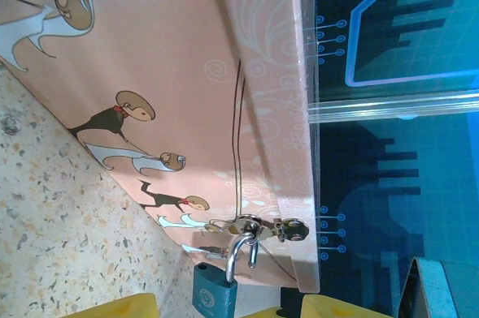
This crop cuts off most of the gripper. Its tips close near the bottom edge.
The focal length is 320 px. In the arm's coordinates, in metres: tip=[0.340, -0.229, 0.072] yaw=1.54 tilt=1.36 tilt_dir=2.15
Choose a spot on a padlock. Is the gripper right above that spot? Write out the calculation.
Padlock: at (214, 295)
Going straight down, the gripper lands at: (57, 297)
Error right in the image ~ 0.059 m
Error up in the image ~ -0.007 m
Image right, in the arm's axes = (cos(yaw), sin(yaw)) = (cos(1.54), sin(1.54)) = (0.031, 1.000)
Image up, in the arm's axes = (-sin(yaw), cos(yaw)) = (-1.000, 0.031)
Move = error right * image right + error up * image up = 0.059 * (0.031, 1.000) + (-0.007) * (-1.000, 0.031) = (0.009, 0.059) m
Goal = tip + move = (0.340, -0.229) + (0.009, 0.059) = (0.349, -0.170) m
Length of the move = sqrt(0.009**2 + 0.059**2) = 0.060 m
Lined up (within 0.02 m)? 0.060 >= 0.02, so no
